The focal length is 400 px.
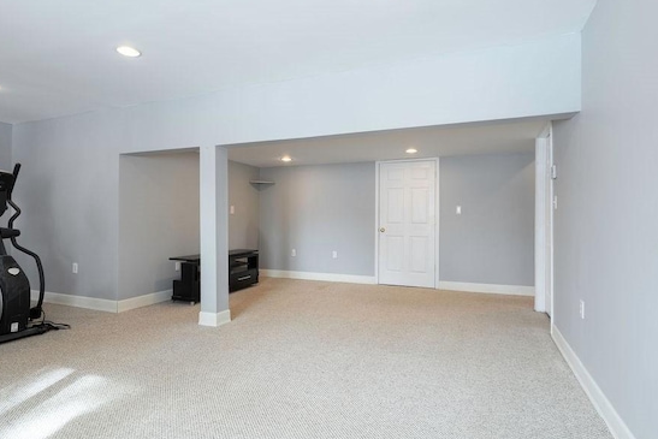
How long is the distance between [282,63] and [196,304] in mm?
3129

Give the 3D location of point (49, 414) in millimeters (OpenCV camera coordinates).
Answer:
(-1521, 1062, 2158)

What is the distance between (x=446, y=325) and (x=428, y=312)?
22.5 inches

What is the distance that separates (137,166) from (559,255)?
4.43 metres

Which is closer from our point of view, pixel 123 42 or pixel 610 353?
pixel 610 353

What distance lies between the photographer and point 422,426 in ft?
6.71

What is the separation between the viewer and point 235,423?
6.78 feet

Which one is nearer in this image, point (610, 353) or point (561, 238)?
point (610, 353)

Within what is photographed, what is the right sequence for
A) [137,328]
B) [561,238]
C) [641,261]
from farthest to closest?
[137,328]
[561,238]
[641,261]

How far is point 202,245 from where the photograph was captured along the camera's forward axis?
13.1ft

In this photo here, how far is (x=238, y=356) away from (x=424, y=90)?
2.50 metres

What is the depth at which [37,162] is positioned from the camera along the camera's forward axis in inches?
195

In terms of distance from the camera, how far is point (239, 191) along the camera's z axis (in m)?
6.85

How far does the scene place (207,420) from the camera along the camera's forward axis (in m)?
2.10

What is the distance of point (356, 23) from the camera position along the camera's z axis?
8.25 feet

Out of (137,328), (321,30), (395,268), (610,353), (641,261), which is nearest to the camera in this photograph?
(641,261)

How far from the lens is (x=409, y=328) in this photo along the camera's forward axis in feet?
12.7

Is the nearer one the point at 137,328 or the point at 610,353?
the point at 610,353

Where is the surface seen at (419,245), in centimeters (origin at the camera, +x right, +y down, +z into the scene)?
(142, 42, 624)

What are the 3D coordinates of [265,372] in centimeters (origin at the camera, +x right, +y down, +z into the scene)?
(-45, 107, 278)

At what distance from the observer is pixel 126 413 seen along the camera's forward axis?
2175 mm

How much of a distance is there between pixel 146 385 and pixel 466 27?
3.08m

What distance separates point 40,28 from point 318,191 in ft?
15.7
